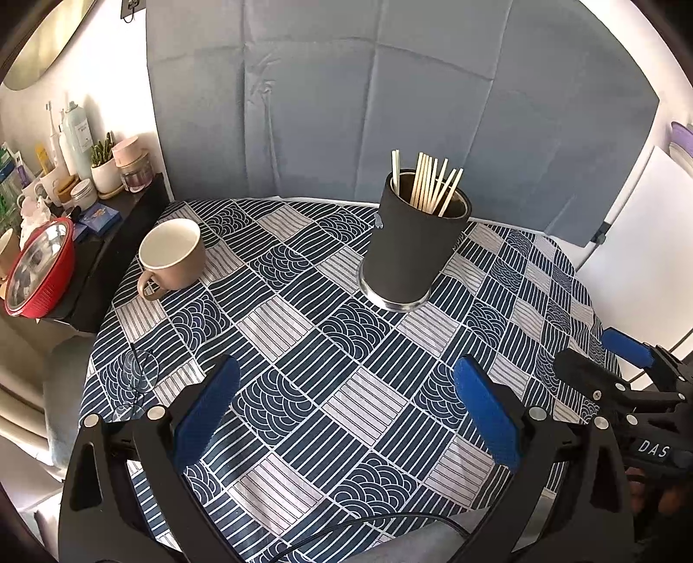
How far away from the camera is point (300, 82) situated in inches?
12.74

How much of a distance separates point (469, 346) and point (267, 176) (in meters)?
0.45

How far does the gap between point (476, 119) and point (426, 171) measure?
0.20m

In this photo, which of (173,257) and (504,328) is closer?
(173,257)

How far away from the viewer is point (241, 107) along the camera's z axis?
34.6 centimetres

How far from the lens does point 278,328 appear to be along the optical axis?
332 millimetres

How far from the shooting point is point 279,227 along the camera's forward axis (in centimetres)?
45.2

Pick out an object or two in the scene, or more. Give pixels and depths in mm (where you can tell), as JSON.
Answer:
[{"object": "dark side shelf", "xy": [116, 242]}, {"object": "grey cloth backdrop", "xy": [390, 100], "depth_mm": 350}, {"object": "red bowl", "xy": [39, 269]}, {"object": "beige mug", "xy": [173, 256]}, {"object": "black cylindrical holder", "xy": [412, 256], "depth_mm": 301}, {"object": "patterned tablecloth", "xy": [302, 312], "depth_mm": 351}]

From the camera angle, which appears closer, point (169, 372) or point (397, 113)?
point (169, 372)

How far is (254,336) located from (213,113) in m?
0.37

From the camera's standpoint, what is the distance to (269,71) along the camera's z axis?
30.2cm

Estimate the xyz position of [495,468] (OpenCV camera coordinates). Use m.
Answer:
(0.189, 0.236, 0.236)

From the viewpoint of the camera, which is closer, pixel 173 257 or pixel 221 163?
pixel 173 257

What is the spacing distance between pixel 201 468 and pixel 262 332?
0.19m

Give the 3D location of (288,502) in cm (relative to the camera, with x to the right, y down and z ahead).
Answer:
(-5.8, 22.6, 20.0)

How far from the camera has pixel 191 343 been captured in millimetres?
294

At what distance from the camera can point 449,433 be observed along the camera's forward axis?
0.882ft

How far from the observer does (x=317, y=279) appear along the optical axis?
39.2 centimetres
